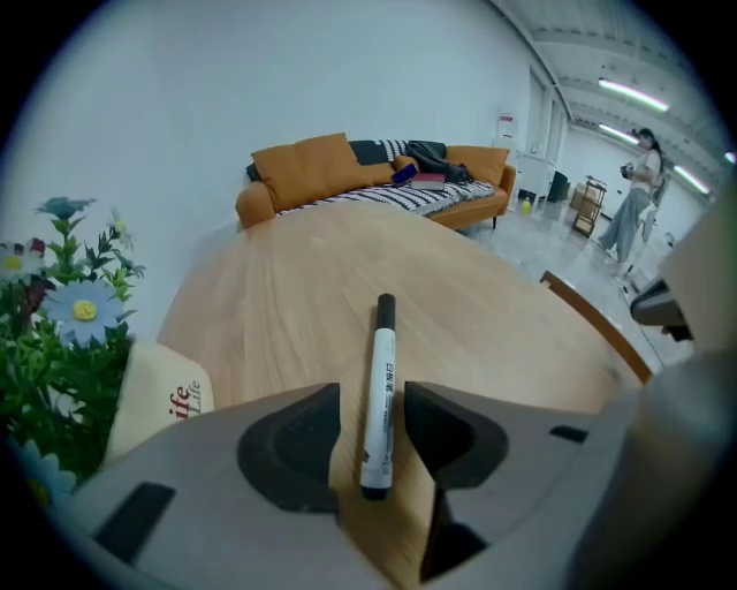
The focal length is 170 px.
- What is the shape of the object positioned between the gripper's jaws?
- It is long, thin and cylindrical.
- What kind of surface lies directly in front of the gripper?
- It is a smooth, light brown wooden tabletop.
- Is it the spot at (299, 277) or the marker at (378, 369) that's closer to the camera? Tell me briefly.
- The marker, by the look of it.
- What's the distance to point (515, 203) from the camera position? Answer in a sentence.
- Point (515, 203) sits about 189.7 centimetres away.
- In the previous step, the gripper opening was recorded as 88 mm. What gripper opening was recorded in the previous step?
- The recorded gripper opening was 88 mm.
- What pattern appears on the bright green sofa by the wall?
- The sofa is orange-brown, not green.
